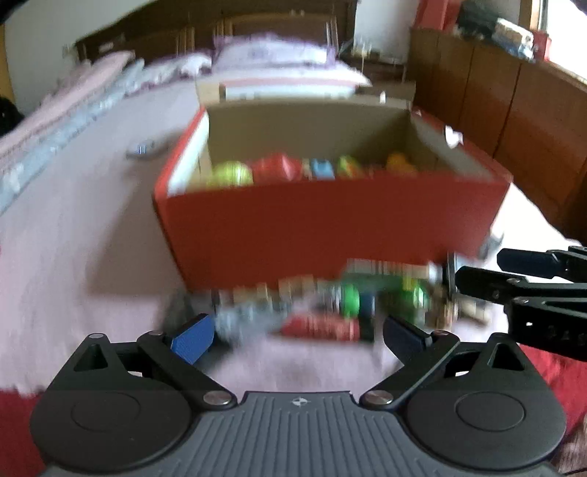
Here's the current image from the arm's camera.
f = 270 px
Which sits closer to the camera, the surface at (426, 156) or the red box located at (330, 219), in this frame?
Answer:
red box located at (330, 219)
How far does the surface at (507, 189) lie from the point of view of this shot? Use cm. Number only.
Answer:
22.0
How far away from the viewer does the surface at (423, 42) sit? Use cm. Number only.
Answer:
145.1
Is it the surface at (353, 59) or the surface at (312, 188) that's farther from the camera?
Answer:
surface at (353, 59)
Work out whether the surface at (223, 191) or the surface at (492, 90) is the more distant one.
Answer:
surface at (492, 90)
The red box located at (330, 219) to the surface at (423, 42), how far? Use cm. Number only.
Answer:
217.2
